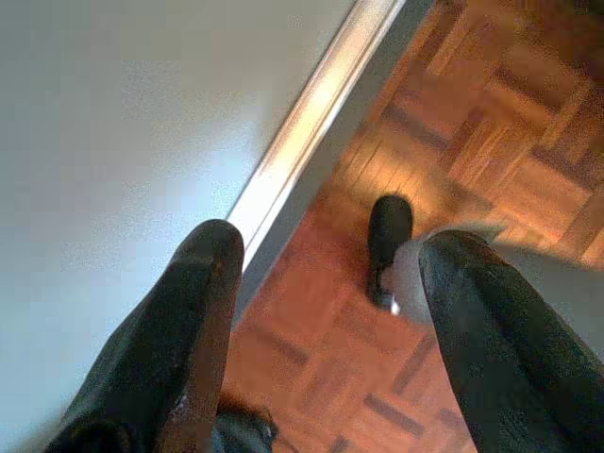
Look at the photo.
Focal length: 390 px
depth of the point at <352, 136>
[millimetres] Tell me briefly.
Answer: Roughly 613 millimeters from the viewpoint.
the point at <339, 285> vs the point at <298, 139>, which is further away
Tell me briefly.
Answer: The point at <339, 285>, by depth.
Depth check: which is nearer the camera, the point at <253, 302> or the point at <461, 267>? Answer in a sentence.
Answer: The point at <461, 267> is the nearer one.
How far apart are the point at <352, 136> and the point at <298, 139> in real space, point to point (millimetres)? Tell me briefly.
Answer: Around 113 millimeters, point to point.
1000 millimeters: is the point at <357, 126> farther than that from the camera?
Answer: no
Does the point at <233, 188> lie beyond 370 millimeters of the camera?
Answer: yes
